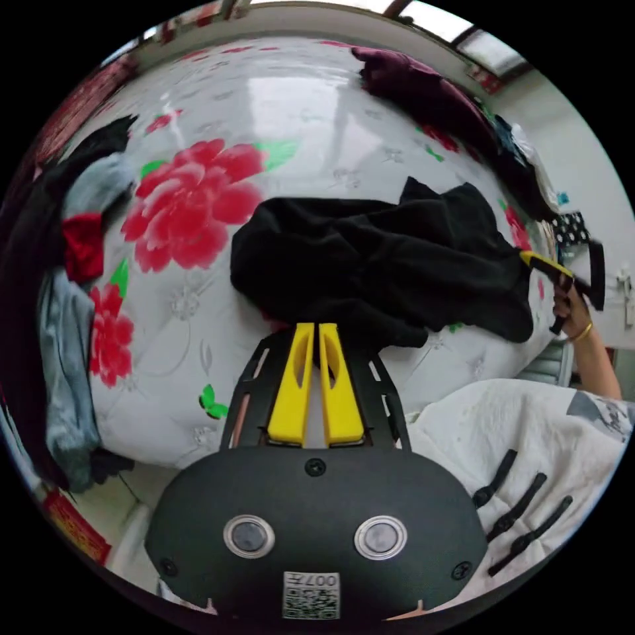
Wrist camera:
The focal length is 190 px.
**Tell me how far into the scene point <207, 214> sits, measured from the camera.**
18.7 centimetres

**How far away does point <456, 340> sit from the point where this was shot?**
25.6 centimetres

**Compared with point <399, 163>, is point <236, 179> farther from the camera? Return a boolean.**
False

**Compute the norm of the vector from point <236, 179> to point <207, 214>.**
6.4 centimetres

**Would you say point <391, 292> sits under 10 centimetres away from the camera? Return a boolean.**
False

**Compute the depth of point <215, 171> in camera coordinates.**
18.7 centimetres

